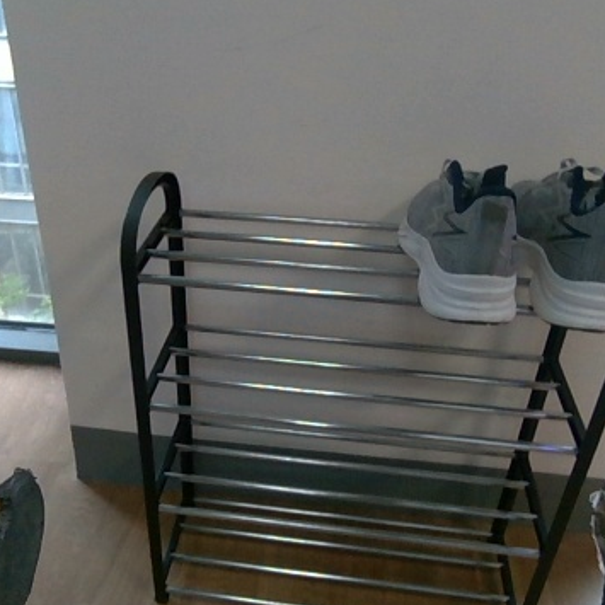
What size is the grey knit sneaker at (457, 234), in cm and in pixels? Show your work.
True span ≈ 14.1 cm
Edges: (457, 162), (457, 319)
Apparent span = 319 - 162 = 157 px
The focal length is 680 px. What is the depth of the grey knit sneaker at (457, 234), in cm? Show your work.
Depth = focal length × true span / apparent span = 680 × 14.1 / 157 = 61.1 cm
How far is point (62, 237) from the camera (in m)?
0.86
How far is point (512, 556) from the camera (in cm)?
89.6
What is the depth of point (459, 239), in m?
0.58
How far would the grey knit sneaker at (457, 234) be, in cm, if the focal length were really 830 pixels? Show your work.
Depth = focal length × true span / apparent span = 830 × 14.1 / 157 = 74.5 cm
